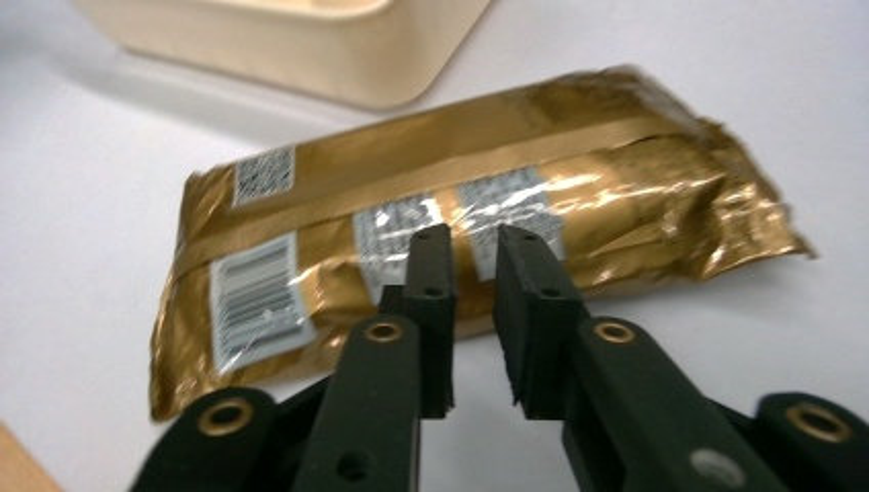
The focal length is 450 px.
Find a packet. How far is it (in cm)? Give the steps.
Location: (576, 158)
Edges: (162, 299), (740, 149)
Apparent span = sqrt((740 - 162)^2 + (299 - 149)^2) = 597 px
Physical span: about 18.0 cm
Distance = focal length * physical span / apparent span = 450 * 18.0 / 597 = 13.6 cm
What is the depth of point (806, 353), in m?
0.117
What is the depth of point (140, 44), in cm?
24.0
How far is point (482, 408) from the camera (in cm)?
12.4
